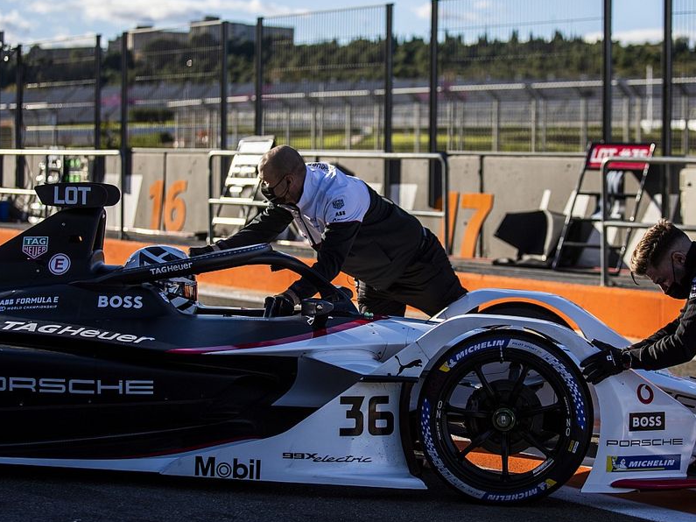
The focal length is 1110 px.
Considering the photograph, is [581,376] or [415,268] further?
[415,268]

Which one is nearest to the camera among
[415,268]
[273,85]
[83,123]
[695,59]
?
[415,268]

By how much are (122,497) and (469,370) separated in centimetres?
165

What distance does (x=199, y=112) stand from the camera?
17.7m

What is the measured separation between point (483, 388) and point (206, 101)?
43.4 feet

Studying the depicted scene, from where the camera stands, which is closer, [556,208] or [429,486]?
[429,486]

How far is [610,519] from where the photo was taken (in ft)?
15.7

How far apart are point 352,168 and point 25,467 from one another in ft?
33.9

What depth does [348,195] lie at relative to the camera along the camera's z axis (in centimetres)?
616

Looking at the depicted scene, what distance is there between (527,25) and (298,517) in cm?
1015

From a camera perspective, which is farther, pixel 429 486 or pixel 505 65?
pixel 505 65

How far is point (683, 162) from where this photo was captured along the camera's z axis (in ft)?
32.0

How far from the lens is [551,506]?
497 centimetres

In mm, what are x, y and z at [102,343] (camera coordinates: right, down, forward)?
(-1166, 394, 5303)

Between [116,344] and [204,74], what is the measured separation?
12.8 metres

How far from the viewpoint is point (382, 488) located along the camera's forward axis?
515cm

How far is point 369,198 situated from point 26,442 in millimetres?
2313

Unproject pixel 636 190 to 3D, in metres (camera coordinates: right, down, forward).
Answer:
(3.35, -0.82, 12.86)

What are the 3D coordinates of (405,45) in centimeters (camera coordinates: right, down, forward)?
(79, -294, 1512)

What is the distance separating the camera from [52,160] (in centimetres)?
1901

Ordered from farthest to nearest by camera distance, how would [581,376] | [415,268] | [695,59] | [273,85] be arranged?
[273,85], [695,59], [415,268], [581,376]

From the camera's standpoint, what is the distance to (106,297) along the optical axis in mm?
5582

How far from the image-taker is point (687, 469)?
500cm
